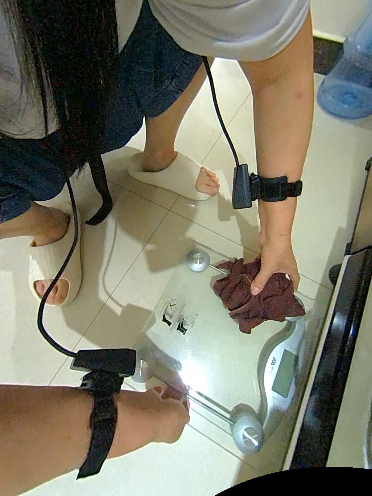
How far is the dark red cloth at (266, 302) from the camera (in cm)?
37.5
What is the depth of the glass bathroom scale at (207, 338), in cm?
39.6
